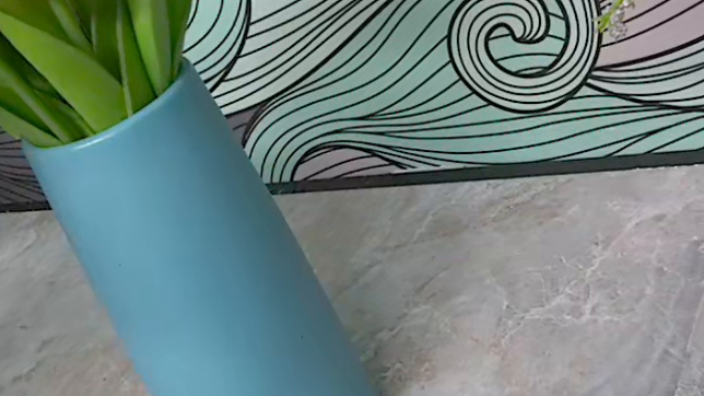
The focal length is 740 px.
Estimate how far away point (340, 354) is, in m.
0.350
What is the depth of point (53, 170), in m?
0.268
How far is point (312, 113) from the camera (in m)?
0.630
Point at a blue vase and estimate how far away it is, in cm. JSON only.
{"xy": [169, 216], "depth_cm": 27.2}
